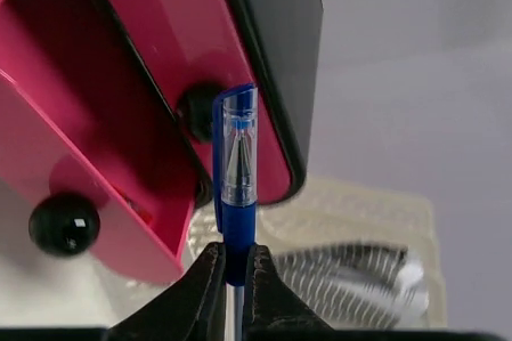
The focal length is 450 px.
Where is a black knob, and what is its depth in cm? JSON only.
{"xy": [64, 225], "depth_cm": 19.6}
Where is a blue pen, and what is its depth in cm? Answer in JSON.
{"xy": [236, 105], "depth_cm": 12.3}
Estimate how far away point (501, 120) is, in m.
0.655
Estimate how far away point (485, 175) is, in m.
0.657
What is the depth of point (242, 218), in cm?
13.7
